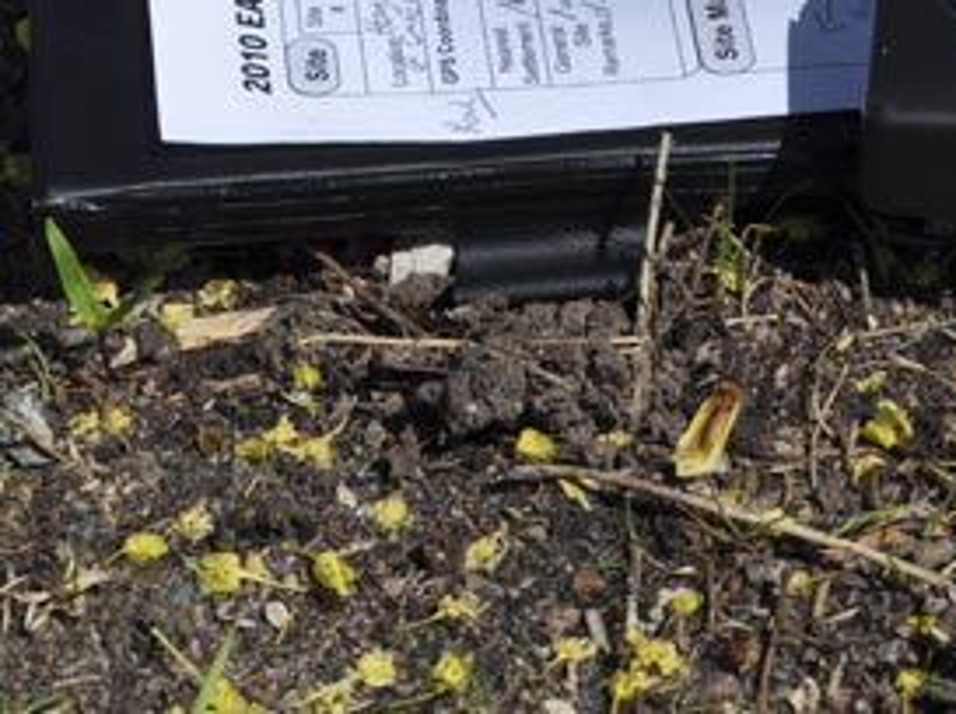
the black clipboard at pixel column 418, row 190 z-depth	34.7 inches.
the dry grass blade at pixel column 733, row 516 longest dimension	3.0 inches.
